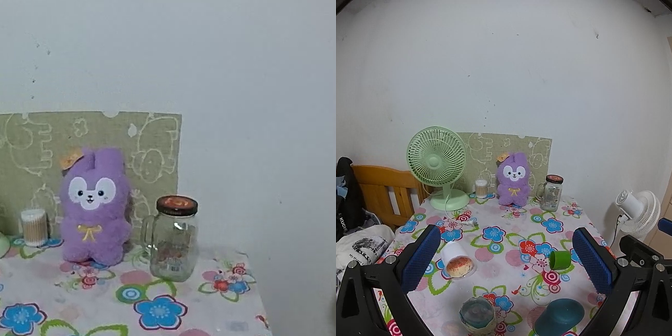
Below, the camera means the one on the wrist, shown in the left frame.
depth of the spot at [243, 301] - 0.54 metres.
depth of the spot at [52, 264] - 0.62 metres.
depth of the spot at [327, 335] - 0.79 metres.
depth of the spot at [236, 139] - 0.69 metres.
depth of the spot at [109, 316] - 0.48 metres.
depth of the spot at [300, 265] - 0.75 metres.
